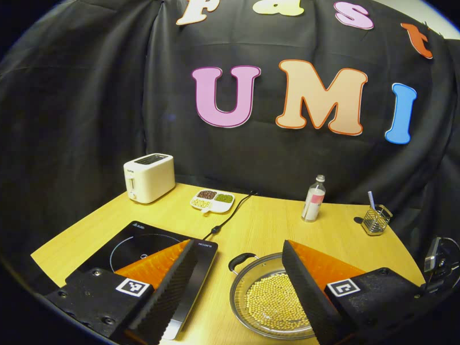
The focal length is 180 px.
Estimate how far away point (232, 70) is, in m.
0.639
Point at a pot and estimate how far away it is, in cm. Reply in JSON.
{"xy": [238, 297], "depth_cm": 24.7}
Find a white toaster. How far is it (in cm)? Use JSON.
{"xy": [150, 176], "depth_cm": 60.4}
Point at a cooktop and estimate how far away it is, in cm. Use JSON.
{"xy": [134, 243], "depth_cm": 35.1}
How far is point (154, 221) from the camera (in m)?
0.523
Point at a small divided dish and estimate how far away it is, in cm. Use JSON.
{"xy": [213, 200], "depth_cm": 65.6}
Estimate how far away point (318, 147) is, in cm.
65.0
